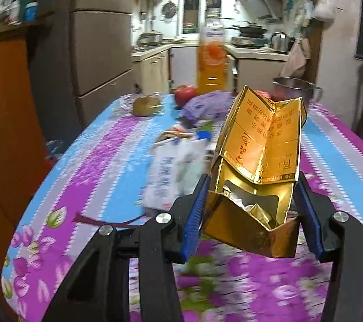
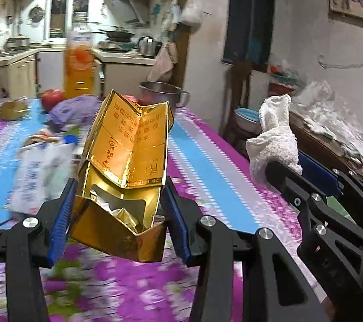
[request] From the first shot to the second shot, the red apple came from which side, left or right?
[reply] right
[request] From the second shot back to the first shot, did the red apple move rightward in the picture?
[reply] yes
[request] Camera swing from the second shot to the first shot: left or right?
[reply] left
